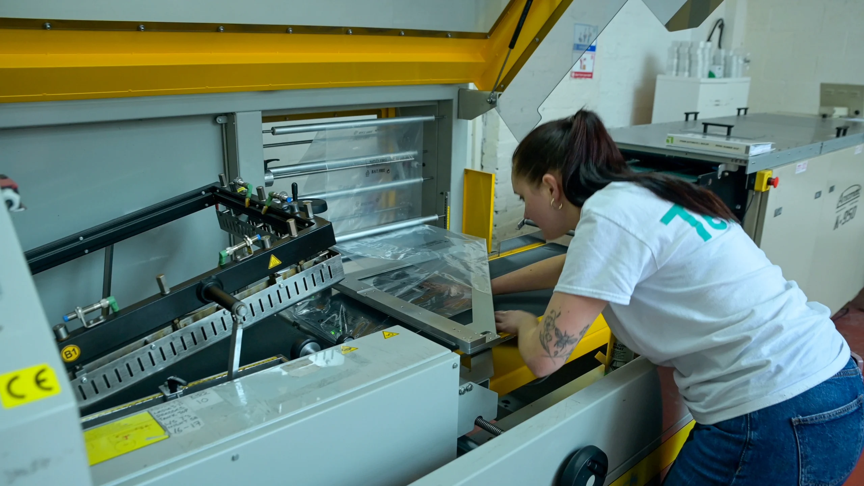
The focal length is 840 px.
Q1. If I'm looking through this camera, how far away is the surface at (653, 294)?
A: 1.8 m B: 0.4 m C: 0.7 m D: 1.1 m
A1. A

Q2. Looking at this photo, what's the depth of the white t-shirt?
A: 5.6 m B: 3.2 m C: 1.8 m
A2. C

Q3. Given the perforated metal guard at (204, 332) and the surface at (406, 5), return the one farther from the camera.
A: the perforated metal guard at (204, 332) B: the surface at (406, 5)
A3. B

